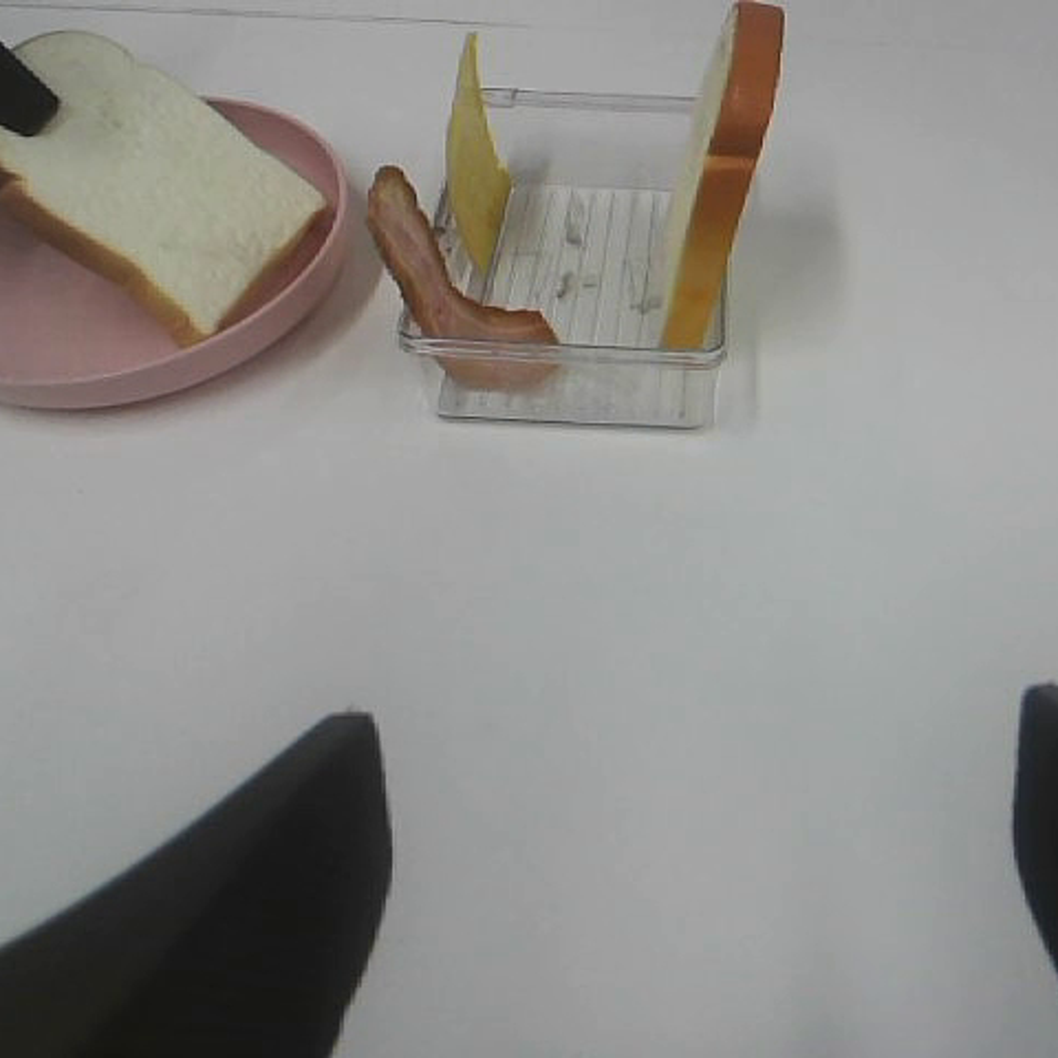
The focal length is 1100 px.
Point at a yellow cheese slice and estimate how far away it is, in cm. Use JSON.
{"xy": [477, 181], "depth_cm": 53.1}
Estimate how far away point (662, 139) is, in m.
0.564
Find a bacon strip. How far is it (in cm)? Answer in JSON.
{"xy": [404, 236], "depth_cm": 43.9}
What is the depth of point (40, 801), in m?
0.364
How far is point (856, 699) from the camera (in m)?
0.393
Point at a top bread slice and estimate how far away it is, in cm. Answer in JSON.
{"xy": [139, 181], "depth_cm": 48.8}
